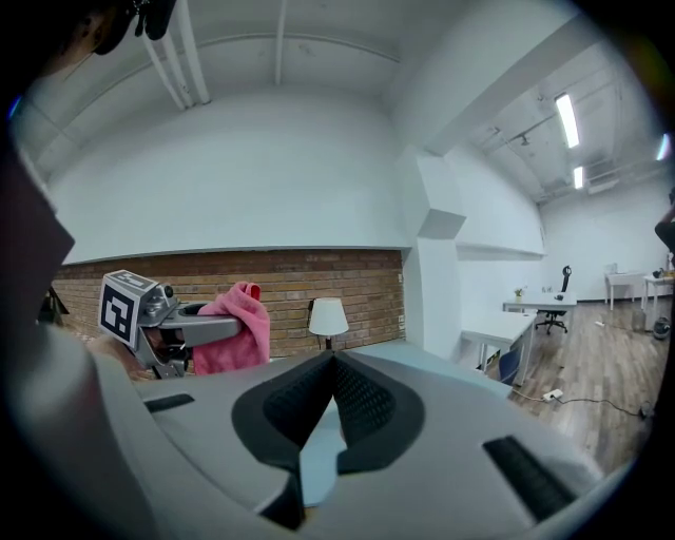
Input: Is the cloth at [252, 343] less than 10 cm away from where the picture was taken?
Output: nope
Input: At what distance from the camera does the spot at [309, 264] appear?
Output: 96.4 cm
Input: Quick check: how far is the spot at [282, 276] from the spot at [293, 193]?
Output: 49.0 cm
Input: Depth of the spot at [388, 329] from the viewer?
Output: 105.7 cm
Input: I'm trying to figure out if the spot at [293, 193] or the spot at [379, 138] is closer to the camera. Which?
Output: the spot at [293, 193]
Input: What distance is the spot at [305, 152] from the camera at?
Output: 88.0 cm
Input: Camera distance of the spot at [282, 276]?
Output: 91.6 cm
